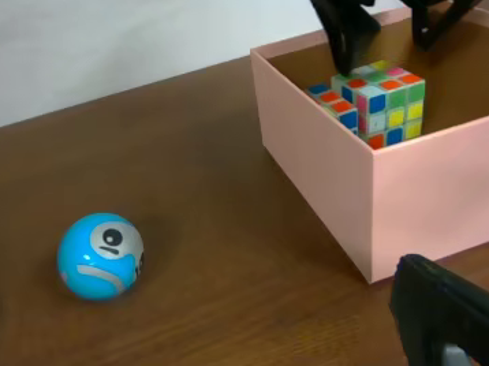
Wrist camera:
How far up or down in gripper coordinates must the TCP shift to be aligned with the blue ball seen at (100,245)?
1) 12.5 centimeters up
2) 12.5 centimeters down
2)
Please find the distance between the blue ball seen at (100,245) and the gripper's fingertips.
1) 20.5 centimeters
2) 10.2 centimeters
1)
